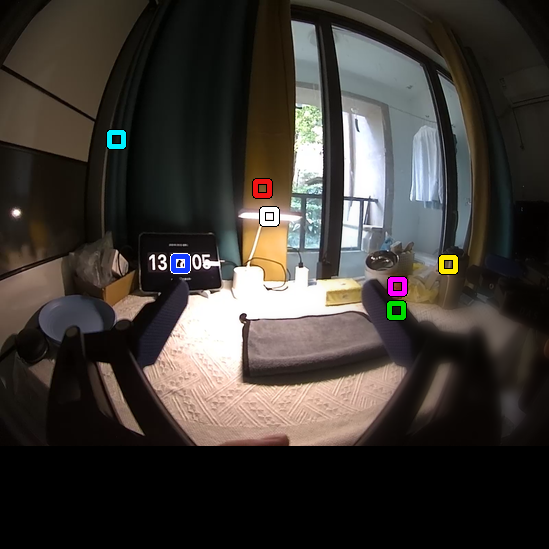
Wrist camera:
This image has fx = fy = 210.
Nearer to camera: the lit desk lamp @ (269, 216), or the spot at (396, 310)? The spot at (396, 310).
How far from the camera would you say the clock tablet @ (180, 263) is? 57.5 cm or so.
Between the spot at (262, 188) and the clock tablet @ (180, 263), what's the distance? I get 33.1 cm.
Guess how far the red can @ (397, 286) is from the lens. I'd estimate 53.7 cm.
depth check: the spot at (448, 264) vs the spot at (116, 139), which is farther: Probably the spot at (116, 139).
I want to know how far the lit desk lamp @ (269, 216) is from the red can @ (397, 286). roughly 44.3 cm
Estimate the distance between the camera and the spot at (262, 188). It's about 62.2 cm away.
